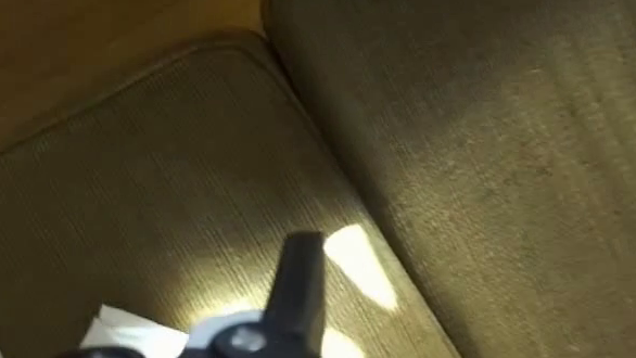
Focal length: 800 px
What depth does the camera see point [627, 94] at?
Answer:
Along the camera's viewing axis, point [627, 94] is 57.6 cm out.
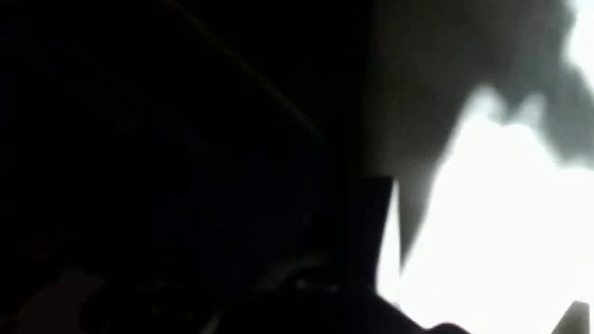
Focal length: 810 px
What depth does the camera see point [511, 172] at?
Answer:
Along the camera's viewing axis, point [511, 172] is 20.7 cm out.
